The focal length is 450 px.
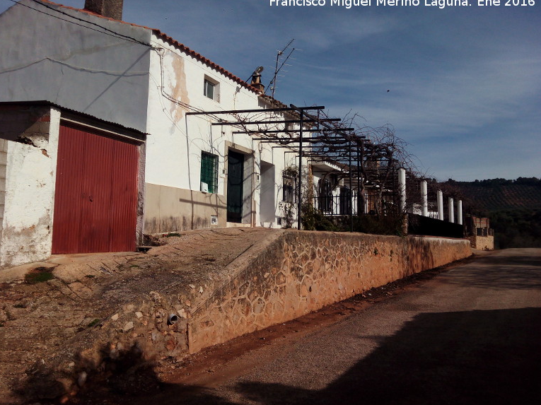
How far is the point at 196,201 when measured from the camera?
1133cm

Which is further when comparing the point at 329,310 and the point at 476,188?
the point at 476,188

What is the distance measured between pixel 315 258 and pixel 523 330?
3533 millimetres

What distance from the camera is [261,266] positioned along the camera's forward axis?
6729 mm

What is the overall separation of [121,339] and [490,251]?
34.5m

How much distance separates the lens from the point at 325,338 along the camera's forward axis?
248 inches

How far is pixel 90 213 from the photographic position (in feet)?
25.5

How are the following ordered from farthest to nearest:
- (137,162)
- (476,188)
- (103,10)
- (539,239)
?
(476,188)
(539,239)
(103,10)
(137,162)

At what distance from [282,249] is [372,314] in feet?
7.07

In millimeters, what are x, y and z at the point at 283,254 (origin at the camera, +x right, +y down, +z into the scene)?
(221, 848, 7458)

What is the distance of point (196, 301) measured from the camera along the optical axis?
17.7ft

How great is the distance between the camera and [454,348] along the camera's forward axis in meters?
5.57

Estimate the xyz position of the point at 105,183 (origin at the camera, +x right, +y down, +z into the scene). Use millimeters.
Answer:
(-2953, -341, 8131)

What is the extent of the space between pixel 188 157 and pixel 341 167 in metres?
9.34

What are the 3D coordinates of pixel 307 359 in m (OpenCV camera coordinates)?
(0.43, 1.82, 5.26)

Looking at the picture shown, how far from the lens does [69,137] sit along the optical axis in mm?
7354

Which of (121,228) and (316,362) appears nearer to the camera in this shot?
(316,362)

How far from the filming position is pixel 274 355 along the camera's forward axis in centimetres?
546

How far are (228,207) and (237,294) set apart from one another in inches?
287

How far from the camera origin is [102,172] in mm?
8069

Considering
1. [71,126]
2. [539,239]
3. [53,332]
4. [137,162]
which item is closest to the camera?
[53,332]

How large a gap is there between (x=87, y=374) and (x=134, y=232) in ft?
16.5

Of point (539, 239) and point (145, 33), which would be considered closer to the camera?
point (145, 33)
